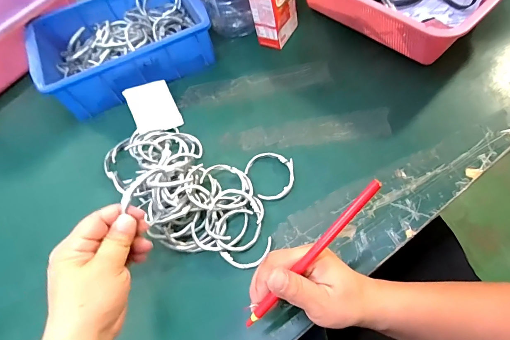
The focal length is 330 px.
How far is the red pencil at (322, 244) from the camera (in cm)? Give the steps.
Edges: (380, 181), (246, 325)
Real size parallel to the image plane ≈ 16.4 cm
Size in the image = √((380 − 246)² + (325 − 181)²) = 197 px
Depth = focal length × real size ÷ size in the image = 330 × 16.4 ÷ 197 = 27.5 cm
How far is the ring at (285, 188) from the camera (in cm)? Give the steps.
Edges: (244, 172), (294, 172)
Real size parallel to the image plane ≈ 6.2 cm
Size in the image = 294 − 244 = 50 px
Depth = focal length × real size ÷ size in the image = 330 × 6.2 ÷ 50 = 40.9 cm
